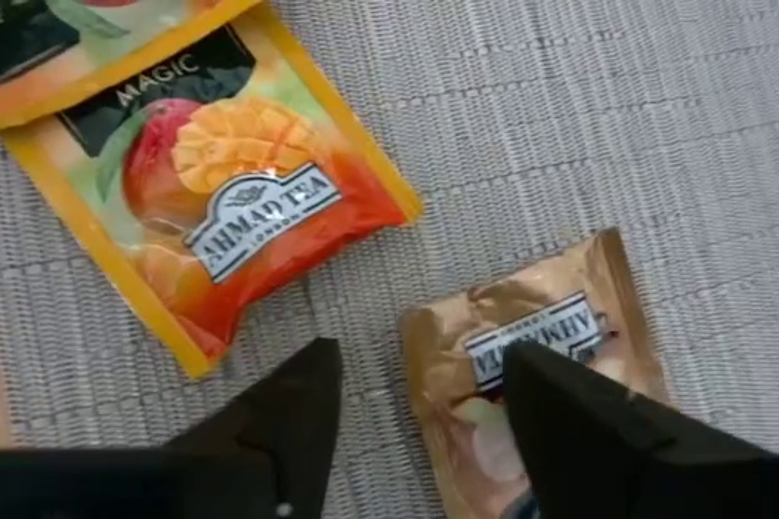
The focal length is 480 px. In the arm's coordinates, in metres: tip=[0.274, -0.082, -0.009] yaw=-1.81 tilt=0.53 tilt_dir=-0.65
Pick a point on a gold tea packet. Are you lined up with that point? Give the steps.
Gold tea packet: pixel (473, 328)
Going straight down, the gripper lands at: (420, 349)
Error right in the picture ≈ 0.012 m
Error up in the picture ≈ 0.005 m
Picture right, in the arm's axes = (cos(yaw), sin(yaw)) = (cos(-1.81), sin(-1.81)) = (-0.237, -0.972)
Picture up, in the arm's axes = (-sin(yaw), cos(yaw)) = (0.972, -0.237)
Move = error right × picture right + error up × picture up = 0.012 × (-0.237, -0.972) + 0.005 × (0.972, -0.237) = (0.002, -0.013) m
New position = tip + move = (0.274, -0.082) + (0.002, -0.013) = (0.276, -0.095) m
Distance to move = √(0.002² + (-0.013)²) = 0.013 m
Lined up (within 0.02 m)? 0.013 < 0.02, so yes
